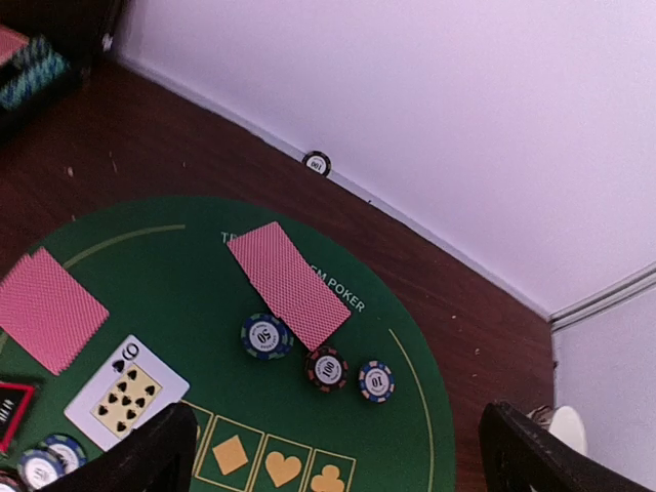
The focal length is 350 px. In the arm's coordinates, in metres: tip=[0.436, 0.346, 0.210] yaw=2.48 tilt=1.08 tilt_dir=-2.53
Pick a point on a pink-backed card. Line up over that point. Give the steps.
Pink-backed card: pixel (288, 285)
Where the gripper would land: (219, 436)
Offset right in the image ≈ 0.051 m
Offset up in the image ≈ 0.146 m
Image right, in the arm's axes = (cos(yaw), sin(yaw)) = (cos(2.48), sin(2.48)) = (-0.789, 0.614)
Image up, in the arm's axes = (-sin(yaw), cos(yaw)) = (-0.614, -0.789)
Move = offset right × image right + offset up × image up = 0.051 × (-0.789, 0.614) + 0.146 × (-0.614, -0.789) = (-0.130, -0.084) m
Goal = tip + move = (0.436, 0.346) + (-0.130, -0.084) = (0.306, 0.262) m
Length of the move = √((-0.130)² + (-0.084)²) = 0.155 m
Lined up before moving (within 0.02 m)? 0.155 ≥ 0.02, so no
